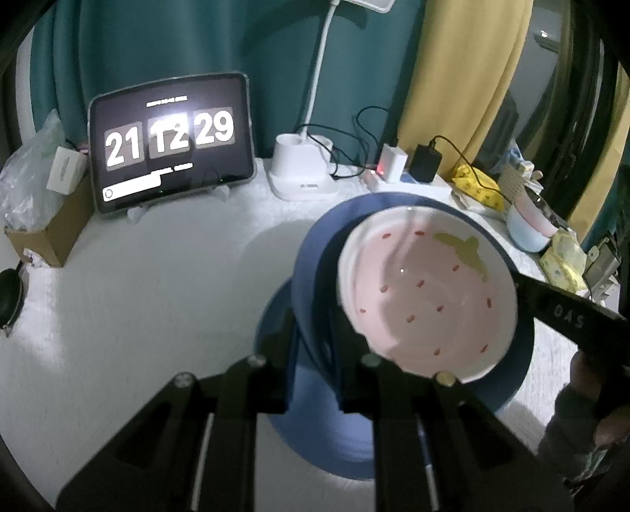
Depth to point <374, 102>, please.
Answer: around 35.8 centimeters
Point <425, 230> — depth?
Answer: around 16.3 centimeters
From where this photo was taken, how far away is point <168, 167>?
Answer: around 26.9 centimeters
What's the camera depth reading for point <222, 222>?
Answer: around 28.3 centimeters
distance camera point <486, 186>
Answer: around 39.7 centimeters
What distance is there between point <222, 222> and point <486, 186>?
Answer: around 49.9 centimeters
Which one is more in the foreground, point <442, 80> or point <105, 270>?
Answer: point <105, 270>
